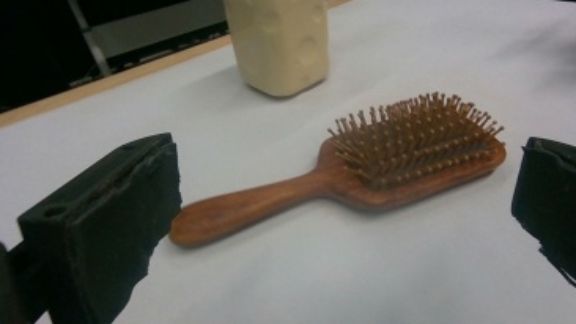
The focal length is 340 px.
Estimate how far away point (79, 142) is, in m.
0.332
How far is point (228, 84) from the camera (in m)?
0.406
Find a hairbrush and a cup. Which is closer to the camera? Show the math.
Hairbrush: at (405, 150), depth ≈ 23.9 cm
Cup: at (274, 3), depth ≈ 30.1 cm
Comparison: 23.9 < 30.1
Answer: hairbrush
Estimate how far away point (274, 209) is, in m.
0.229
